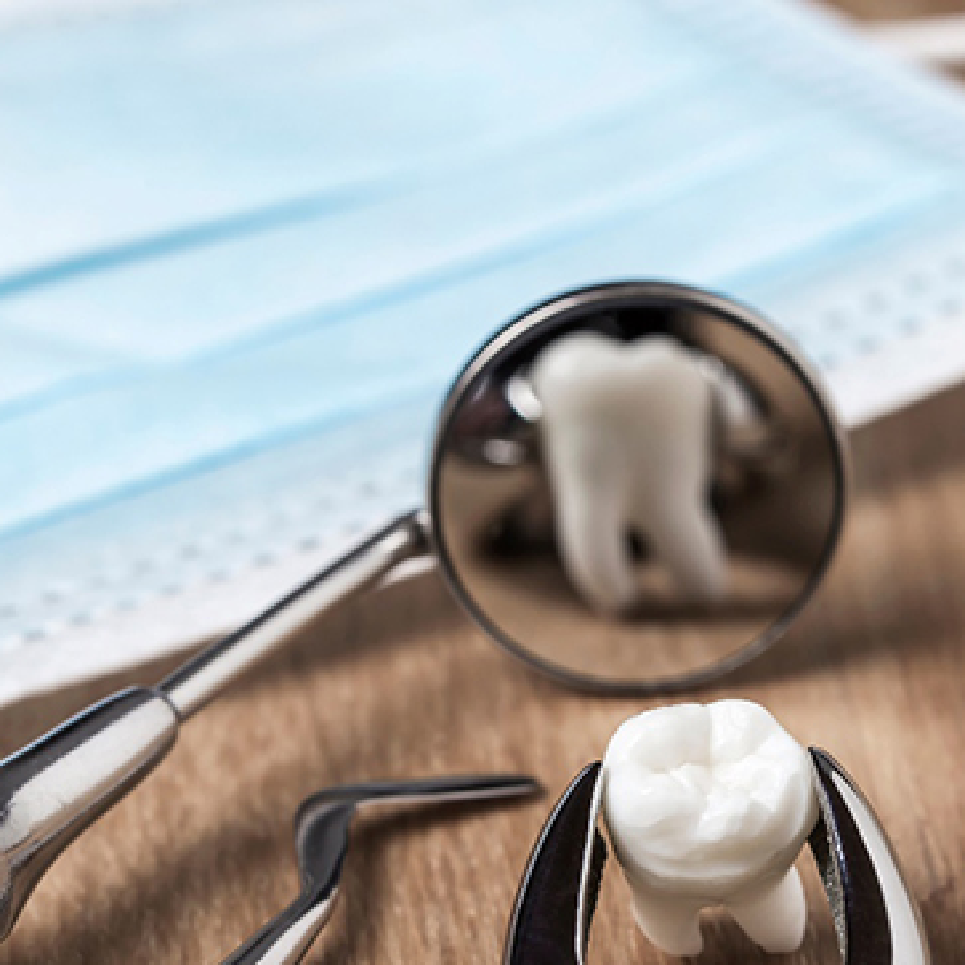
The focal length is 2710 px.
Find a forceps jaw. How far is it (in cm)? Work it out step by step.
Location: (854, 902)
Endpoints: (514, 923), (918, 923)
Apparent size = 918 - 514 = 404 px
Physical size ≈ 1.9 cm
Depth = focal length × physical size / apparent size = 2710 × 1.9 / 404 = 12.7 cm
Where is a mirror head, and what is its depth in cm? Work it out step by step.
Location: (634, 487)
Endpoints: (442, 556), (830, 413)
Apparent size = √((830 - 442)² + (556 - 413)²) = 414 px
Physical size ≈ 2.5 cm
Depth = focal length × physical size / apparent size = 2710 × 2.5 / 414 = 16.4 cm
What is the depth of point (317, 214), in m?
0.193
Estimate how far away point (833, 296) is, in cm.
18.6
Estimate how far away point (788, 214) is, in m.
0.194
